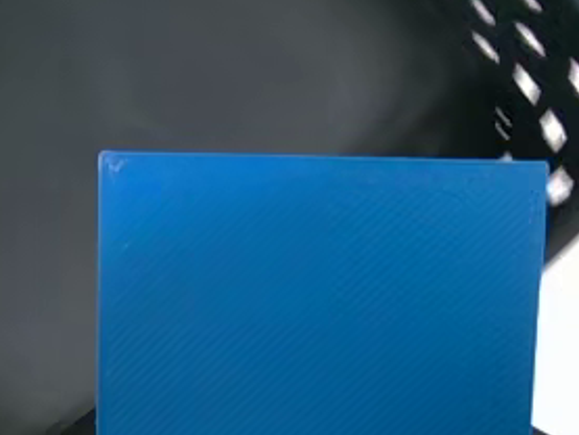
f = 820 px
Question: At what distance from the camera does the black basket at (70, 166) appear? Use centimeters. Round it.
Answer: 21 cm from the camera.

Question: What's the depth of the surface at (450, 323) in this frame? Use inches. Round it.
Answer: Maybe 3 in.

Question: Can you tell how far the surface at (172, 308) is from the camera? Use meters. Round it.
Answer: Approximately 0.08 m.

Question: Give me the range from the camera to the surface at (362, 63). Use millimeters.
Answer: Somewhere near 223 mm.

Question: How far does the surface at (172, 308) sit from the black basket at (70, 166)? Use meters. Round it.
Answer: That's roughly 0.14 m.

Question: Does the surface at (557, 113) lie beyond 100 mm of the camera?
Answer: yes

